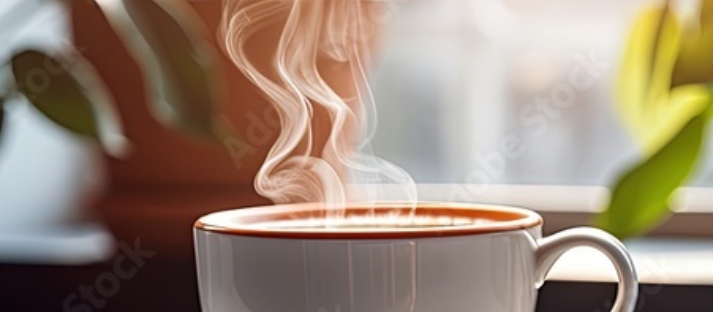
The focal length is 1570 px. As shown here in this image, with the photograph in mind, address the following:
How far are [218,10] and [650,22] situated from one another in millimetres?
293

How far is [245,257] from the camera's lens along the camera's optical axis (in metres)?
0.60

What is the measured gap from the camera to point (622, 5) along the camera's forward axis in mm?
2148

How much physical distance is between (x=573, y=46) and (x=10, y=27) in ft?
3.32

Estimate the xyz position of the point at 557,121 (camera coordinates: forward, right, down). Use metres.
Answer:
(2.32, 0.30, -0.05)

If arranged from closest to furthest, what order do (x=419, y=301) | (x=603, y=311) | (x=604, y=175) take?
(x=419, y=301)
(x=603, y=311)
(x=604, y=175)

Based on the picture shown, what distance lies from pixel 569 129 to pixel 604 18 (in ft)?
0.73

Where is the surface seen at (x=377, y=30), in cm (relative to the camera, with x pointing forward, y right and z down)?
(109, 1, -9)

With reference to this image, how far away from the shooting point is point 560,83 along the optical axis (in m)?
2.27

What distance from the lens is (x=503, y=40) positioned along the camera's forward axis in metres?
2.02

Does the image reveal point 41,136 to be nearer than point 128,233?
No

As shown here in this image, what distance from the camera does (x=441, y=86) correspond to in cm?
222

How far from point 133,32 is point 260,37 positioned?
87mm

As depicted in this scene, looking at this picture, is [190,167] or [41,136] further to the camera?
[41,136]

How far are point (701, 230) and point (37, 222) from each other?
602 millimetres

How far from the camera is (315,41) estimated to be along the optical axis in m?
1.07

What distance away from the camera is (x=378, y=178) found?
1439 millimetres

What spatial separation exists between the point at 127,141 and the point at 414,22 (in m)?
0.97

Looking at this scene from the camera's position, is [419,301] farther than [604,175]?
No

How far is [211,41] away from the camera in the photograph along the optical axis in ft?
3.55

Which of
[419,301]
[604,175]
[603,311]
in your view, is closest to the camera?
[419,301]

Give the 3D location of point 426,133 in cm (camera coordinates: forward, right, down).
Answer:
(229, 10, -3)

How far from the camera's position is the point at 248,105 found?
1.08 metres
